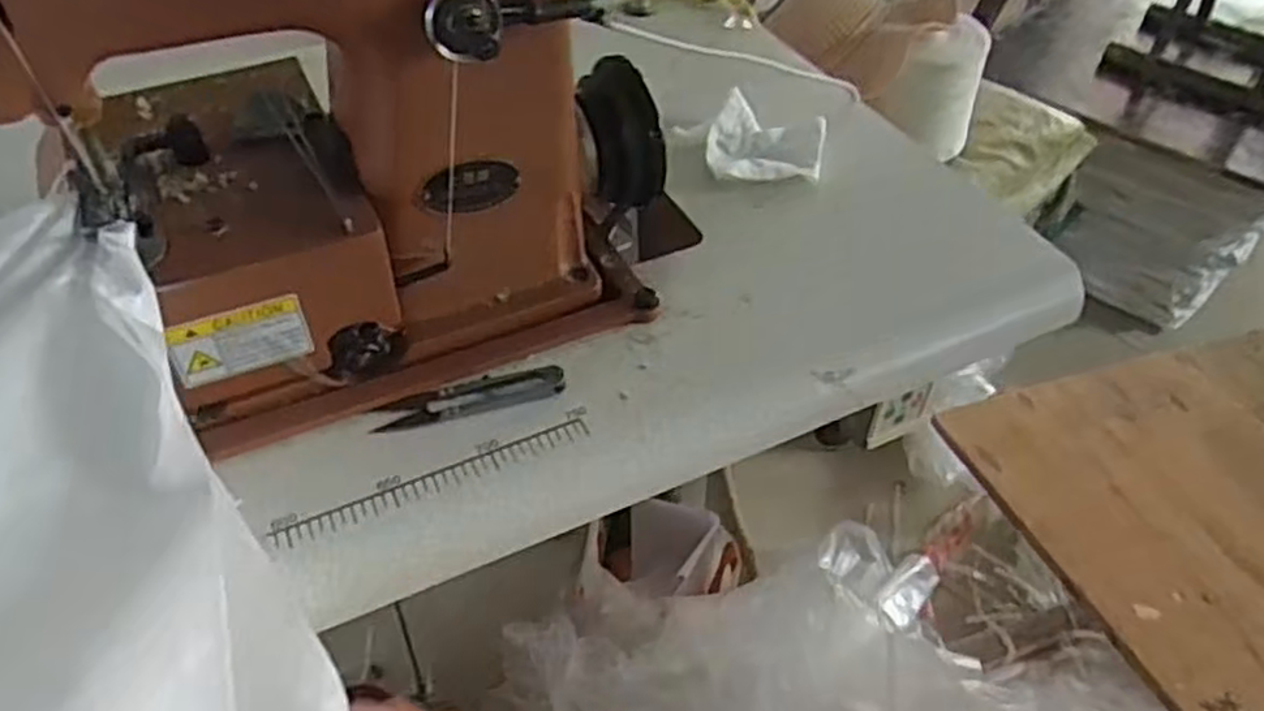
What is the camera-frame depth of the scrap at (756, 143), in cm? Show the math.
Edge pixels: (706, 134), (826, 134)
Real size across the line of sight ≈ 8.7 cm
Apparent size = 826 - 706 = 120 px
Focal length ≈ 880 px
Depth = focal length * real size / apparent size = 880 * 8.7 / 120 = 63.8 cm
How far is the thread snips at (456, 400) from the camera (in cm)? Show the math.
Edge pixels: (372, 430), (566, 386)
Real size across the line of sight ≈ 10.7 cm
Apparent size = sqrt((566 - 372)^2 + (430 - 386)^2) = 199 px
Depth = focal length * real size / apparent size = 880 * 10.7 / 199 = 47.3 cm
